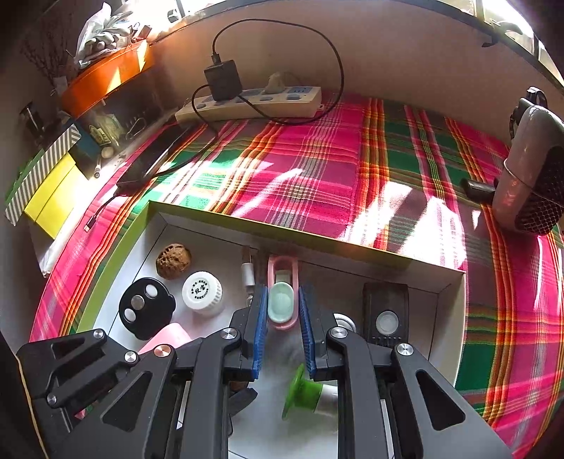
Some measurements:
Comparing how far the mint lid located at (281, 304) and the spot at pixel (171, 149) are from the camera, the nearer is the mint lid located at (281, 304).
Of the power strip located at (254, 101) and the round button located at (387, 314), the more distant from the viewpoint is the power strip.
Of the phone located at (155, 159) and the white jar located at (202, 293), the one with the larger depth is the phone.
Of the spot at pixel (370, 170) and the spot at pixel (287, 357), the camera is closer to the spot at pixel (287, 357).
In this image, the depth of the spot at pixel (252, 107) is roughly 27.0 centimetres.
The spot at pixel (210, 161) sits 23.8 centimetres from the camera.
